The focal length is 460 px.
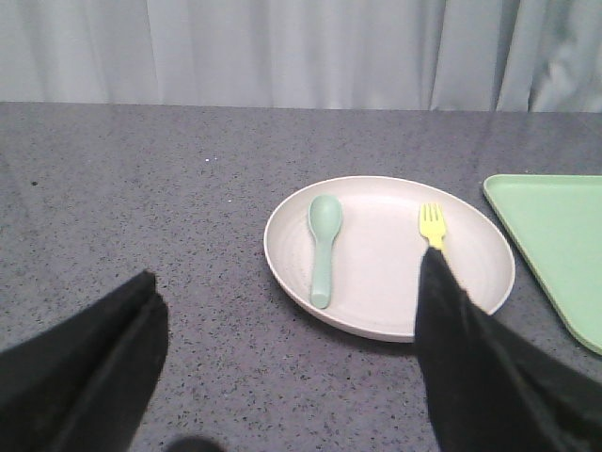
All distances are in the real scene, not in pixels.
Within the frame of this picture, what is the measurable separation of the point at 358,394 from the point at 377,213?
213 millimetres

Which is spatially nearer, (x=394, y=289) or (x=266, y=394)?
(x=266, y=394)

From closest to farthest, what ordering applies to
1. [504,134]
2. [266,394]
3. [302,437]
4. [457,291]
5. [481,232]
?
[457,291] < [302,437] < [266,394] < [481,232] < [504,134]

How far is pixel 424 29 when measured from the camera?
677 millimetres

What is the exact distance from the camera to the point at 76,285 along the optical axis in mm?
408

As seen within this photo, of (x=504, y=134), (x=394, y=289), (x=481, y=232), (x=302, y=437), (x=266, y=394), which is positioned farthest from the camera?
(x=504, y=134)

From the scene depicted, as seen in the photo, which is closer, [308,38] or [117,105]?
[308,38]

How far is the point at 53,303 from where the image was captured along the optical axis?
391 mm

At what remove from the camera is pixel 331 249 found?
436 millimetres

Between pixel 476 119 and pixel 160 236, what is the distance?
0.513 m

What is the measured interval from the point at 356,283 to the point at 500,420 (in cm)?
34.0

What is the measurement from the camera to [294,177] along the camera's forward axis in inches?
22.32

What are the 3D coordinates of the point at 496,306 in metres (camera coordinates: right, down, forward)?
(0.149, 0.078, 0.355)

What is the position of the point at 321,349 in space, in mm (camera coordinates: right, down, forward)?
(15, 112, 357)

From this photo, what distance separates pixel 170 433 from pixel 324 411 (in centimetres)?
10.2

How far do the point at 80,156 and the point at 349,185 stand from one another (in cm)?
35.3

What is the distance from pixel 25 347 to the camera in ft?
0.243

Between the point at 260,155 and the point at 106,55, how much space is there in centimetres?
29.9

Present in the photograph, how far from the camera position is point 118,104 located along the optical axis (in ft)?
2.436

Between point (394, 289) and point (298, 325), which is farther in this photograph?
point (394, 289)

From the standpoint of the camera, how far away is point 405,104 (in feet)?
2.443

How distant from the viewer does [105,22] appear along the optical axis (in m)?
0.671

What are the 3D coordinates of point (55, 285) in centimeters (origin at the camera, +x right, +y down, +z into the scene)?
(-21.7, 7.1, 40.8)
